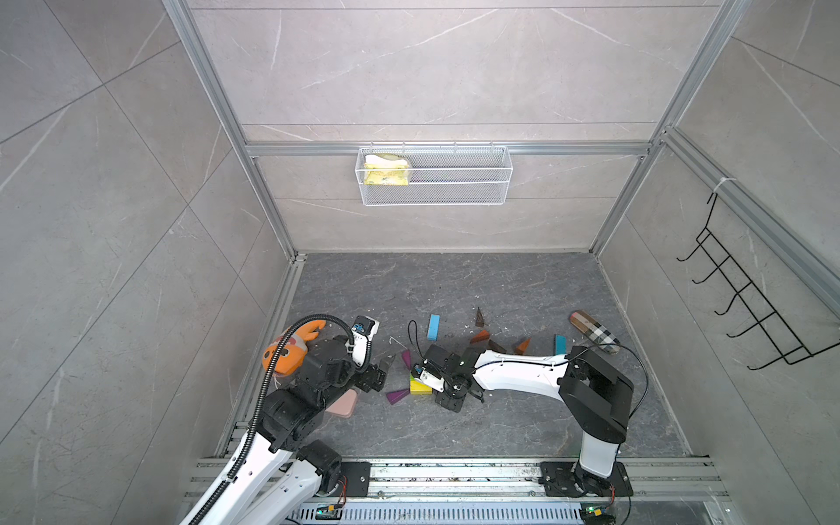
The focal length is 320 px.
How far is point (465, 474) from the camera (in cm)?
76.4
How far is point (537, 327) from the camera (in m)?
1.021
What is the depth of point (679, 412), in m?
0.886
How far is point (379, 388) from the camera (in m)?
0.644
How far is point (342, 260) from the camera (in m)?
1.214
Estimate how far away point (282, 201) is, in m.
1.095
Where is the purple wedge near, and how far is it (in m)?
(394, 397), 0.858 m
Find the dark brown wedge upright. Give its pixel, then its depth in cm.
(480, 322), 100.4 cm
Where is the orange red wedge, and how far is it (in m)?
(484, 335), 0.982 m
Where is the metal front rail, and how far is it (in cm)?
(652, 479), 76.2 cm
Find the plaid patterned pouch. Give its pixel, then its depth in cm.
(599, 335), 96.6 cm
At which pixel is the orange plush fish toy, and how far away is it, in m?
(296, 348), 0.884 m
